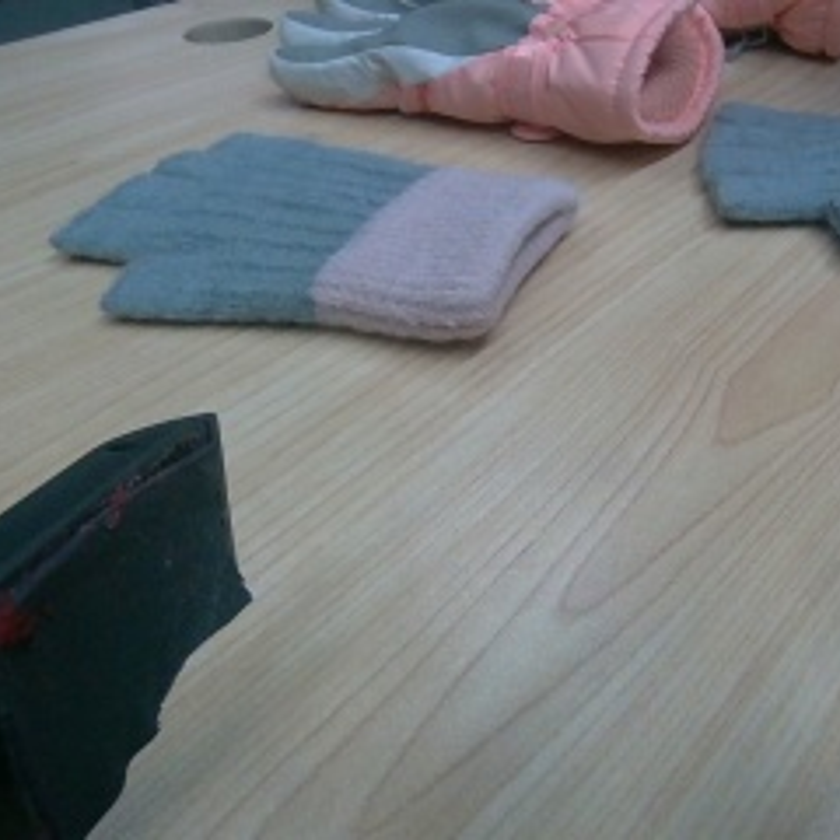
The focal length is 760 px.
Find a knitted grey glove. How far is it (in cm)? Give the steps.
Position in the image: (271, 229)
Endpoints: (76, 219), (547, 251)
Size in pixels = √((547 − 76)² + (251 − 219)²) = 472 px
Actual size ≈ 15.6 cm
Depth = focal length × actual size / size in pixels = 760 × 15.6 / 472 = 25.1 cm
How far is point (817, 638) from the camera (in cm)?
13.9
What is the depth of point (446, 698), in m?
0.13
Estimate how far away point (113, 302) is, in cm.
21.7
